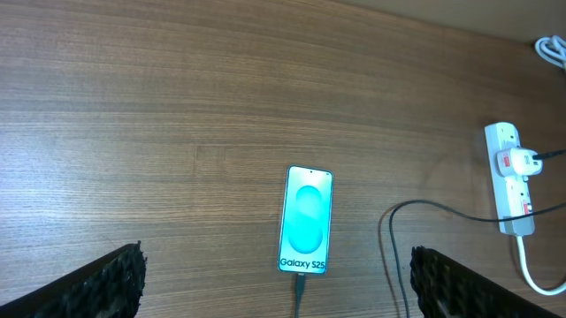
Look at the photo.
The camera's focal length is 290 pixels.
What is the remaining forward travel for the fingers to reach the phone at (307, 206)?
26.7 centimetres
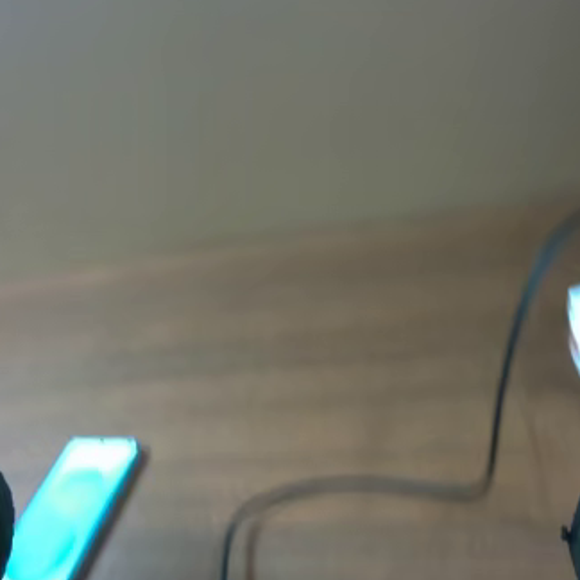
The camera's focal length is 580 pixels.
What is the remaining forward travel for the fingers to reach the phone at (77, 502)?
24.5 centimetres
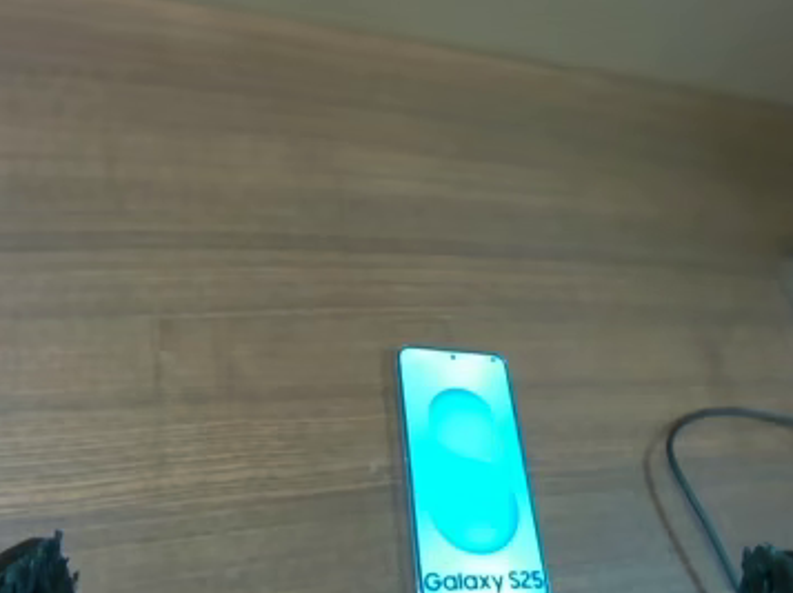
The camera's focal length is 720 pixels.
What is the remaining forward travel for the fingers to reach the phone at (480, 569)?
19.7 centimetres
